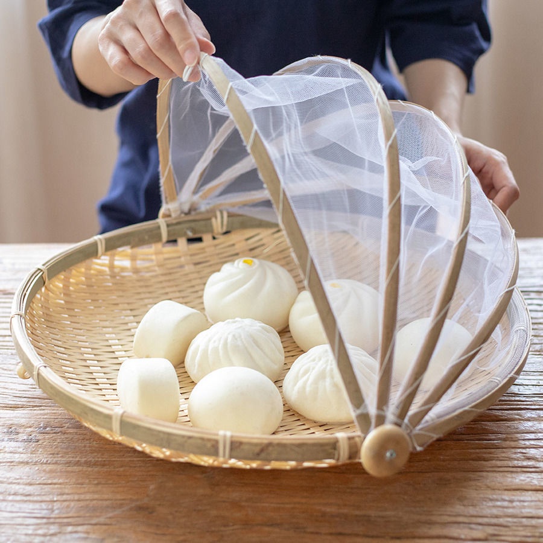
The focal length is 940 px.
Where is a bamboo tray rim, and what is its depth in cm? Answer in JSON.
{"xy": [177, 431], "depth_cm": 60.9}
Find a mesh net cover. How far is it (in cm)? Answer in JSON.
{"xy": [359, 219], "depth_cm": 70.3}
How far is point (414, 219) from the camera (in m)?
0.71
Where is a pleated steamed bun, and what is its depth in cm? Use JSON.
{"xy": [235, 349], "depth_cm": 74.7}
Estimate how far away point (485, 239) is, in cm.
71.3
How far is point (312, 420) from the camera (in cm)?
71.8
